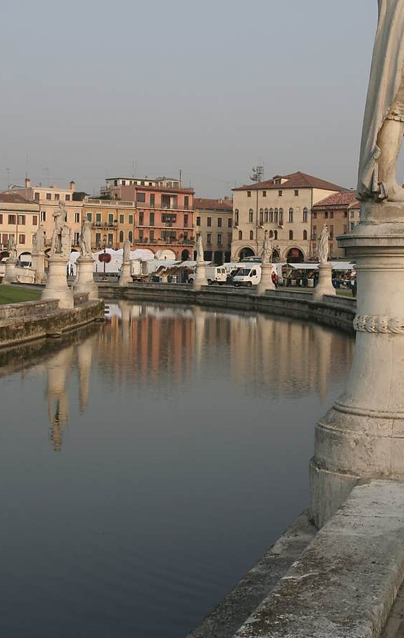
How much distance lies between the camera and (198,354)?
23.0 metres

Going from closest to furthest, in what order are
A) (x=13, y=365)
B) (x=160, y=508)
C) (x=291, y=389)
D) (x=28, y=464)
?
(x=160, y=508)
(x=28, y=464)
(x=291, y=389)
(x=13, y=365)

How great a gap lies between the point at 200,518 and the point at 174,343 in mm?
17886

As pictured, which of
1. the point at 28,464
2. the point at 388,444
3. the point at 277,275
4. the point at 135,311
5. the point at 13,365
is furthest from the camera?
the point at 277,275

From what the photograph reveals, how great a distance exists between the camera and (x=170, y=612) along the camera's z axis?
6.28 m

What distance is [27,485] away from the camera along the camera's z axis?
963 cm

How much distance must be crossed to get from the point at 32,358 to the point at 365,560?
18.2 m

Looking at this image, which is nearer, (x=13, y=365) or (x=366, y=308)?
(x=366, y=308)

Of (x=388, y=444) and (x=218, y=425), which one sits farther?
(x=218, y=425)

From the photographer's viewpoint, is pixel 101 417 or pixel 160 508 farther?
pixel 101 417

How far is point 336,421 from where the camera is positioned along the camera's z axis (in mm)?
5936

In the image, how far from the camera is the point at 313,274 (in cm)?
7200

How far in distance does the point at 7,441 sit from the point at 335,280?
5168cm

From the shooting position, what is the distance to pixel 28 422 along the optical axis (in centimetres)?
1332

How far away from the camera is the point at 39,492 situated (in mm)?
9359

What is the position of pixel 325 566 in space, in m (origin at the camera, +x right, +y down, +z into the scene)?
(0.58, 1.17, 4.21)

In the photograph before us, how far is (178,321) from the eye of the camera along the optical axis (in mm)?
35999

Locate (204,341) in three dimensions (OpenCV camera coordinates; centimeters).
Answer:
(7, 68, 2667)

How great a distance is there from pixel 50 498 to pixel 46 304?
68.4ft

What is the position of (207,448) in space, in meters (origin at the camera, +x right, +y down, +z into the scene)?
(0.07, 1.66, 11.45)

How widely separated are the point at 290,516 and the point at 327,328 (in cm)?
2352

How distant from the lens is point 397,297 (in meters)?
5.83

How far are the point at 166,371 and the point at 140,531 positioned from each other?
11.5 metres
